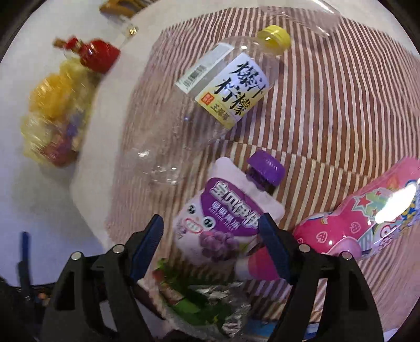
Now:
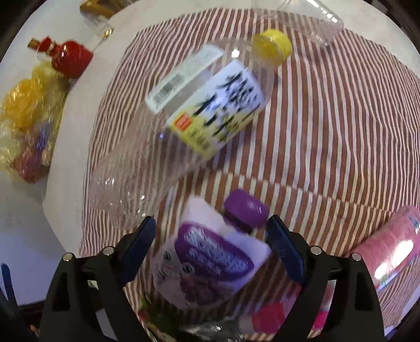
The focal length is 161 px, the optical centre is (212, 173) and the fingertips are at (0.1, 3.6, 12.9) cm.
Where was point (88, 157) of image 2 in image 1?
[121, 139]
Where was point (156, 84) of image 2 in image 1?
[182, 74]
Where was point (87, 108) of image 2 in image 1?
[118, 97]
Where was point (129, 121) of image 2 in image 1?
[160, 105]
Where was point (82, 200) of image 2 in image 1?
[113, 176]
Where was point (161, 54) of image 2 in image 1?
[185, 49]
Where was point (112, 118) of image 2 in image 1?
[144, 104]
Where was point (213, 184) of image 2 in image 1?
[229, 154]
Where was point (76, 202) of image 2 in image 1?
[107, 181]
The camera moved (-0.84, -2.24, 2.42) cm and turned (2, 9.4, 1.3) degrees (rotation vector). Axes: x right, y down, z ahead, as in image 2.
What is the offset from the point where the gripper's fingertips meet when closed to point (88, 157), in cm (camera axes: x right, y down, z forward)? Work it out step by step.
In image 1: (121, 139)
Lens distortion: too large to triangulate
Estimated depth ≈ 17.5 cm
Right of the camera ≈ -17.3 cm
Down from the camera ≈ -2.2 cm
From the fingertips = (right, down, depth) − fingertips = (-17.3, -2.2, 17.5) − (0.1, 3.6, 12.9) = (-17.4, -5.8, 4.6) cm
Would closing now pinch that exact spot? no
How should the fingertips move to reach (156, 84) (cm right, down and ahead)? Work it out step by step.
In image 1: (182, 74)
Lens distortion: too large to triangulate
Estimated depth ≈ 14.7 cm
Right of the camera ≈ -6.1 cm
Down from the camera ≈ -9.6 cm
From the fingertips = (right, down, depth) − fingertips = (-6.1, -9.6, 14.7) − (0.1, 3.6, 12.9) = (-6.2, -13.2, 1.8) cm
Would closing now pinch that exact spot? no
